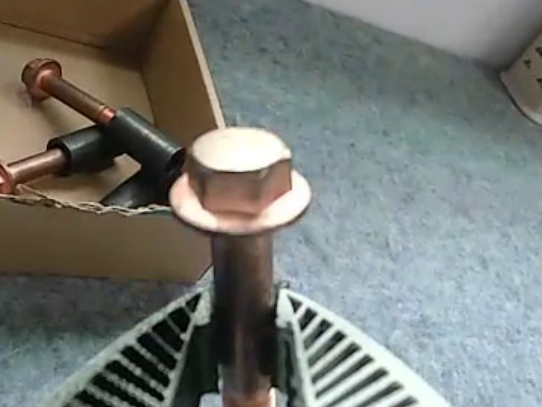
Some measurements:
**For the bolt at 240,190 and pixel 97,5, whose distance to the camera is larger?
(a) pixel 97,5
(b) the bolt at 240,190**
a

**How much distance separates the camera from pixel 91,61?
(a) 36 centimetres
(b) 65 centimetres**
a

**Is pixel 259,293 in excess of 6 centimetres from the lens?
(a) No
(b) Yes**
b

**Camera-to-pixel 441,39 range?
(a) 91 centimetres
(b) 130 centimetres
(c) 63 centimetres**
c

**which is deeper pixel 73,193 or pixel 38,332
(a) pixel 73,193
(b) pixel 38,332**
a

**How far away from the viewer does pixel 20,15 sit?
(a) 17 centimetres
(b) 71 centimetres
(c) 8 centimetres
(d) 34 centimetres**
d

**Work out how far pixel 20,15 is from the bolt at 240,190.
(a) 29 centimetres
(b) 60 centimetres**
a

